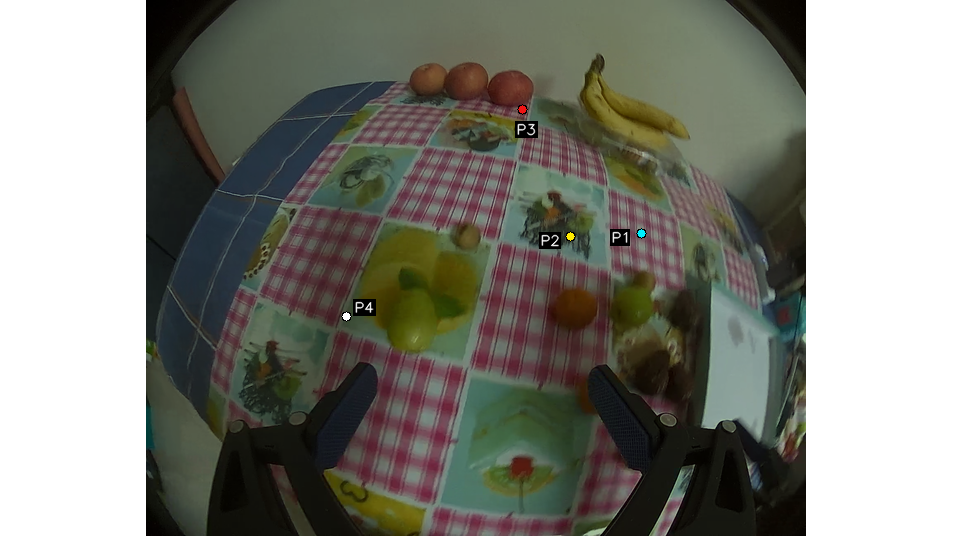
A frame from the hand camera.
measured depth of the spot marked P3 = 0.353 m
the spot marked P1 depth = 0.259 m
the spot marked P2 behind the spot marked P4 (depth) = 0.049 m
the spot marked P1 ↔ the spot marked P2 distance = 0.104 m
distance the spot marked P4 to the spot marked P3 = 0.417 m
